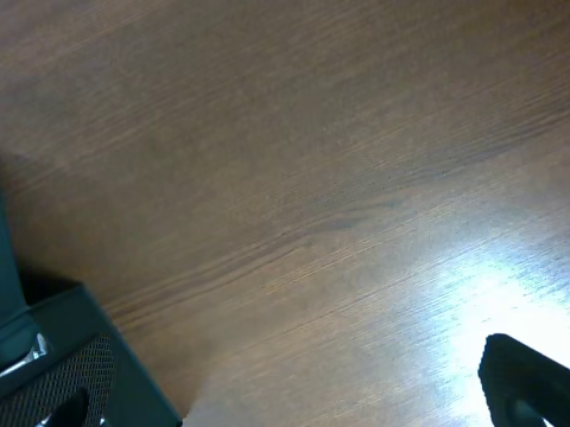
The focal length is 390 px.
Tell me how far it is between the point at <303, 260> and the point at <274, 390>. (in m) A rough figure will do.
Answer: about 0.14 meters
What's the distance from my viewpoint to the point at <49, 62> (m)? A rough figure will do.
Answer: about 0.38 meters
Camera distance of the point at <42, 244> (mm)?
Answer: about 396 millimeters
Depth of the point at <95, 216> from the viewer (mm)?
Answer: about 392 millimeters
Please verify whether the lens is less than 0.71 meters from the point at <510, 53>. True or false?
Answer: true
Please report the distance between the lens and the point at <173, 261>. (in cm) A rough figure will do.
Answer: about 39 centimeters
